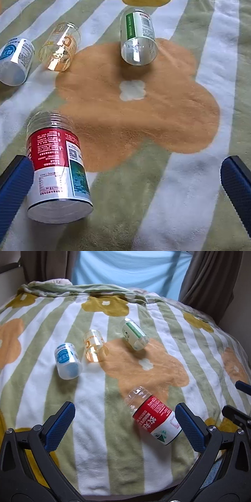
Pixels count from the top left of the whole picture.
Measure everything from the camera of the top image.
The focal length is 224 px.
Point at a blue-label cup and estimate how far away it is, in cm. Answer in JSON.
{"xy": [15, 62], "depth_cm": 34.0}
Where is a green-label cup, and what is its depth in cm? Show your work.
Location: (138, 38)
Edges: (120, 37), (155, 36)
Apparent size = √((155 − 120)² + (37 − 36)²) = 35 px
Real size ≈ 5.9 cm
Depth = focal length × real size / apparent size = 224 × 5.9 / 35 = 37.8 cm
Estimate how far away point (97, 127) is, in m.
0.299
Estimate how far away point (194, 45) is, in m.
0.412
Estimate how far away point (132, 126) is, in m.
0.296
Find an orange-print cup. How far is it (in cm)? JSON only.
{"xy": [60, 52], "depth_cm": 36.9}
